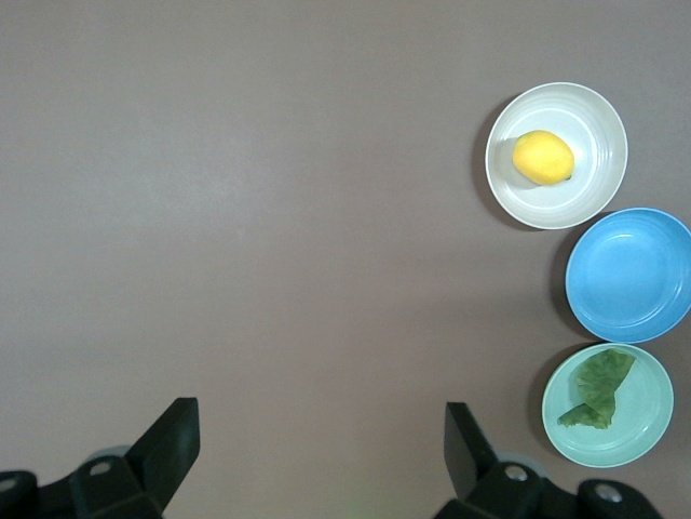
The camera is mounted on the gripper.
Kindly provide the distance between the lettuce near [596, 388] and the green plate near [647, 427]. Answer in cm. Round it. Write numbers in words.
eleven centimetres
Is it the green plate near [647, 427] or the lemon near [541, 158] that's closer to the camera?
the lemon
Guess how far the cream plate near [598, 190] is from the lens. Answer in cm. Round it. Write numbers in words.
fifty-nine centimetres
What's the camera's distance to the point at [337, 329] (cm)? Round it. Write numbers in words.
sixty-two centimetres
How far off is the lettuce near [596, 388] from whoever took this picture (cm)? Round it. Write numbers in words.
sixty-three centimetres
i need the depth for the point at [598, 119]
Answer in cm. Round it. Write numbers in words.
fifty-seven centimetres
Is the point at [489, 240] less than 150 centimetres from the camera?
yes
